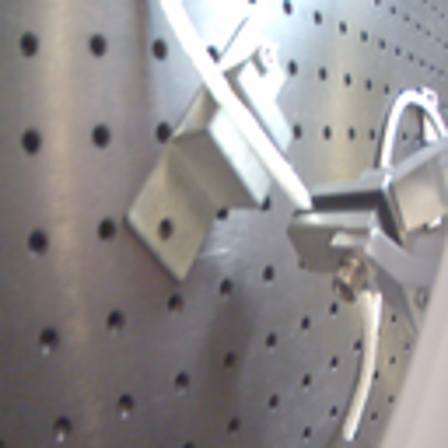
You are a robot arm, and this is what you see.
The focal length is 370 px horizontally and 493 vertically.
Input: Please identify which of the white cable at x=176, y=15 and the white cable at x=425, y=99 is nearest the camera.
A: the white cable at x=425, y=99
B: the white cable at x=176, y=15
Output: B
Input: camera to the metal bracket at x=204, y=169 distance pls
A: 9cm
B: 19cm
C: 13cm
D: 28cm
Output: C
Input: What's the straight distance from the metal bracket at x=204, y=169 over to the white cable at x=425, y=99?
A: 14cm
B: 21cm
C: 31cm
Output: B
